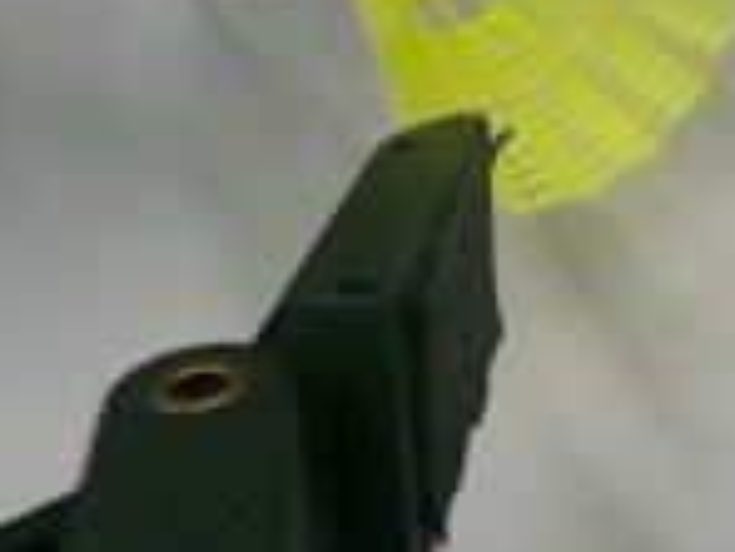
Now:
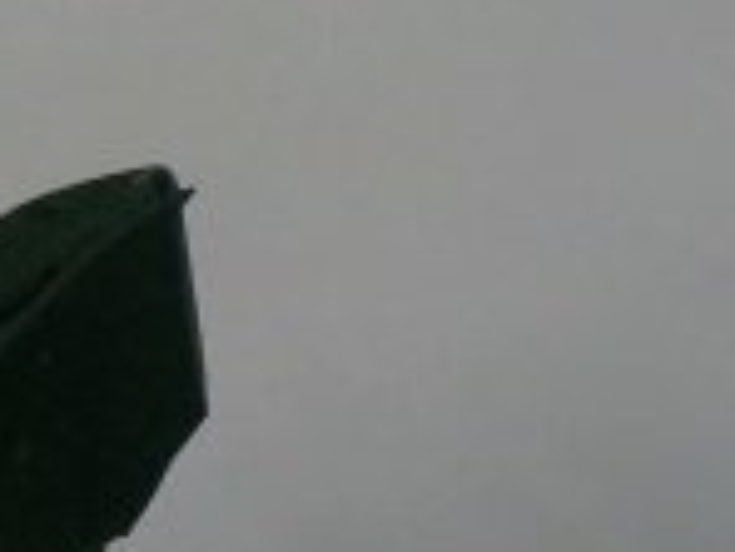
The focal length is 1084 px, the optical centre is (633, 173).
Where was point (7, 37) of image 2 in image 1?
out of view
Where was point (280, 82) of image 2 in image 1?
out of view
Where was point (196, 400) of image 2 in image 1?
on the gripper
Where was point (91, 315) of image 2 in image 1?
on the gripper
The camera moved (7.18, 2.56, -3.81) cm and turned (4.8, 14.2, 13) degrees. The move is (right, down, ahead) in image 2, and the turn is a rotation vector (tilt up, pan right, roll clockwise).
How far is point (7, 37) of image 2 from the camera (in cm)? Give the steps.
In image 1: out of view, so can't triangulate
Depth: about 27.4 cm
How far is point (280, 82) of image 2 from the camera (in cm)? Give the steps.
In image 1: out of view, so can't triangulate
Depth: about 24.6 cm
